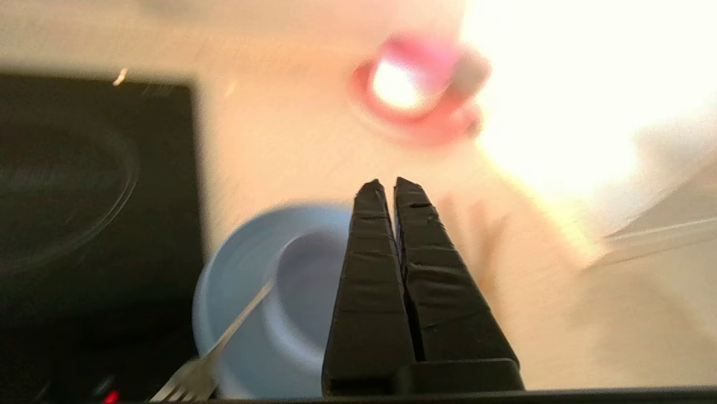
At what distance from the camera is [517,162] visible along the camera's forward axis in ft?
1.615

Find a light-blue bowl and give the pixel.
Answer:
[266,306]

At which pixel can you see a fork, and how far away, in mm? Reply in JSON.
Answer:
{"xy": [213, 353], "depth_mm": 259}

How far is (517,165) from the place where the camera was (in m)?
0.489

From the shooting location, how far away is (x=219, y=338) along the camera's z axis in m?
0.266

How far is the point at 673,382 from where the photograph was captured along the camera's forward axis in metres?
0.335

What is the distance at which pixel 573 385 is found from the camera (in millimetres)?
311

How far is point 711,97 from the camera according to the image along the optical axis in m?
0.321

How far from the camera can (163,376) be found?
0.809ft
